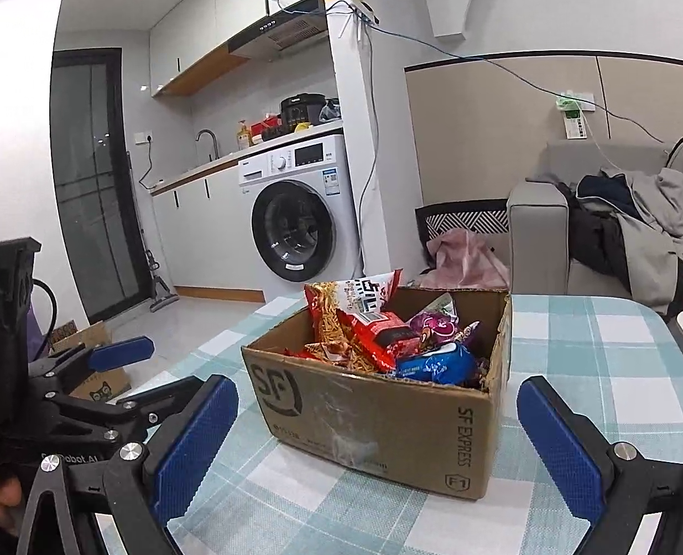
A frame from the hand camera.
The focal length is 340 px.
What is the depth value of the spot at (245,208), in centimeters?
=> 168.1 cm.
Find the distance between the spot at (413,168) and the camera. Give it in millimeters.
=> 1689 mm.
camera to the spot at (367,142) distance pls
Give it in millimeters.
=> 1298 mm.
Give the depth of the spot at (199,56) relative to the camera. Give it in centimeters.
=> 177.1 cm.
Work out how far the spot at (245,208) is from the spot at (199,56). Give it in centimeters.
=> 122.2 cm.
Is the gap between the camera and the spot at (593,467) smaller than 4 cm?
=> No.
